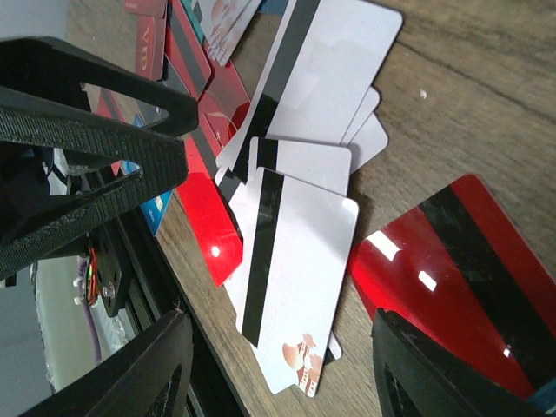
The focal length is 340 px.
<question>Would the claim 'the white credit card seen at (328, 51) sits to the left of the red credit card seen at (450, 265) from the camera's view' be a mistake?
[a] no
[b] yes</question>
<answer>a</answer>
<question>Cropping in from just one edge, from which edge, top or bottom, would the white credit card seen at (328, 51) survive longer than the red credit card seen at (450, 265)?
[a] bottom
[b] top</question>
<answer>a</answer>
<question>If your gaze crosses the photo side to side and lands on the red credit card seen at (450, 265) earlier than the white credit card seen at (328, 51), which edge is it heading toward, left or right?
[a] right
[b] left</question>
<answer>b</answer>
